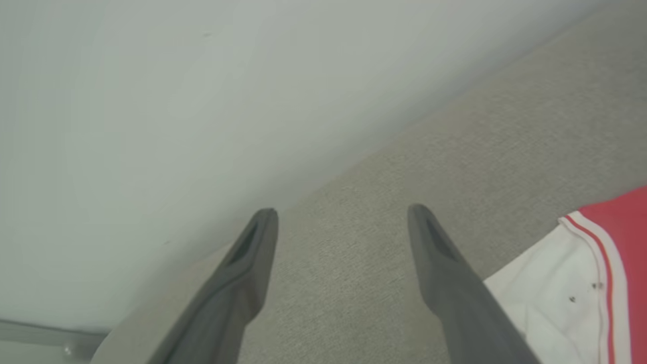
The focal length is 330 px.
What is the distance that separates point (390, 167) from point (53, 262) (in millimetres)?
511

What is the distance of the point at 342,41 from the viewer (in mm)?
422

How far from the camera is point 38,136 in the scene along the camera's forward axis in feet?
1.261

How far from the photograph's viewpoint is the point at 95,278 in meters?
0.565

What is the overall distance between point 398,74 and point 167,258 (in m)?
0.489

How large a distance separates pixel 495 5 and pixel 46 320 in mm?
895

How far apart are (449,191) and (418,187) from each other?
0.107 feet

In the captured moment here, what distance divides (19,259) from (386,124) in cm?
57.2

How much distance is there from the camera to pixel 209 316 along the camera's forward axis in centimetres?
7.2

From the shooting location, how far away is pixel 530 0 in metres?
0.468

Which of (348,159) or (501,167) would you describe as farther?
(348,159)

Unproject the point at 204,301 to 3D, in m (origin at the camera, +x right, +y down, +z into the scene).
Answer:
(-0.026, 0.027, 0.076)

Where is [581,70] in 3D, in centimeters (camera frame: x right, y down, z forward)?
(28.9, -12.7, 33.7)

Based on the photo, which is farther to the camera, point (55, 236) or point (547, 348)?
point (55, 236)

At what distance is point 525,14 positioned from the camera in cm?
48.1

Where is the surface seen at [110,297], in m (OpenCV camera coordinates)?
(-0.376, 0.205, 0.611)

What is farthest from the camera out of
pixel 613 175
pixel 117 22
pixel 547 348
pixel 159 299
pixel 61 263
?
pixel 61 263

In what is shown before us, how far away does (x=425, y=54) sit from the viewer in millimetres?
475

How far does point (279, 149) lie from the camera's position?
1.666ft

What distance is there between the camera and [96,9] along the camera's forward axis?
0.324 meters

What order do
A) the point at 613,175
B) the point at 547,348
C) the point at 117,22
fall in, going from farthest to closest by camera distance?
the point at 117,22
the point at 613,175
the point at 547,348

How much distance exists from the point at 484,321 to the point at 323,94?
0.433 m

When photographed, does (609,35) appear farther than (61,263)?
No
